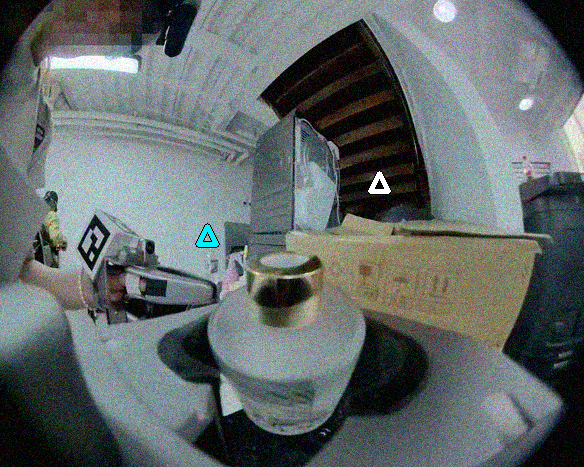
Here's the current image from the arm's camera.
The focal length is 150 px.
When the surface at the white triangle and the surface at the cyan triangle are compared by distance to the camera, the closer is the surface at the white triangle.
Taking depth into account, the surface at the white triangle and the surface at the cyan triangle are 8.8 ft apart.
